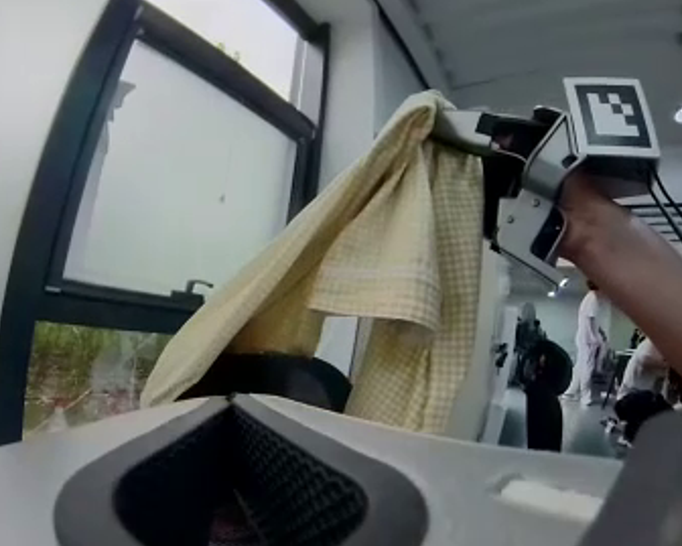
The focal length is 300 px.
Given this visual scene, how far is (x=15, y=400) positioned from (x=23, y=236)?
1.238 feet

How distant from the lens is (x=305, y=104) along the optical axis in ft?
4.436

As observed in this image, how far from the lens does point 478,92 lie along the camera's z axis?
7.326 ft

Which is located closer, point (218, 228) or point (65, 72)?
point (65, 72)

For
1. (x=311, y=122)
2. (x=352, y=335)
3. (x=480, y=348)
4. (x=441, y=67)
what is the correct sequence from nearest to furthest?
(x=480, y=348) → (x=352, y=335) → (x=311, y=122) → (x=441, y=67)

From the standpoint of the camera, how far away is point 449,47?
6.199ft

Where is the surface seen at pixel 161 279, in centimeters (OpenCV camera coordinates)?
(-50.7, 2.7, 77.5)

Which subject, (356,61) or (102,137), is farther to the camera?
(356,61)

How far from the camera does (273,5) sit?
3.752 ft

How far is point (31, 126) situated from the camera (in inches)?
16.35

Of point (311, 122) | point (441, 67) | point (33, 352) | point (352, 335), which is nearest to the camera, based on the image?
point (33, 352)

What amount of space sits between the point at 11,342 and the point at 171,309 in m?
0.442

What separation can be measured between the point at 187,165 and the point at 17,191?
498mm

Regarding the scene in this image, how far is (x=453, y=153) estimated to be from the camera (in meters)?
0.278

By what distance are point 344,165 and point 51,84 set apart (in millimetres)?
1073

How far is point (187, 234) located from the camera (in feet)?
2.751

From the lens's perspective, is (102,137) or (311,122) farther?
(311,122)

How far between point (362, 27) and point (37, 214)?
1.612 meters

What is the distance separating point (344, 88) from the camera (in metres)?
1.301

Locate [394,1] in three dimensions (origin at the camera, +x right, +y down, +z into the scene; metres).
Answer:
(0.403, -1.423, 1.353)

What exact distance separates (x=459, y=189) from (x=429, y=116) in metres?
0.068

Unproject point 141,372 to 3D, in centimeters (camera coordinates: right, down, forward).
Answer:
(-55.5, 31.1, 74.7)

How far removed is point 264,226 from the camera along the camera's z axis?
3.700 feet
